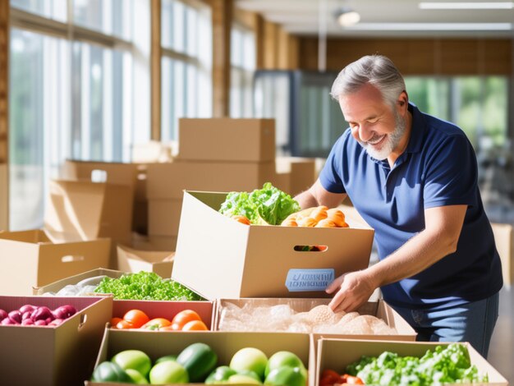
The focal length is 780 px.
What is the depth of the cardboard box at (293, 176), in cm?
562.5
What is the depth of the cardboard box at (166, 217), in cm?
434.8
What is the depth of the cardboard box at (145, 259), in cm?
346.9
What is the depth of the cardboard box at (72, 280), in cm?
242.0
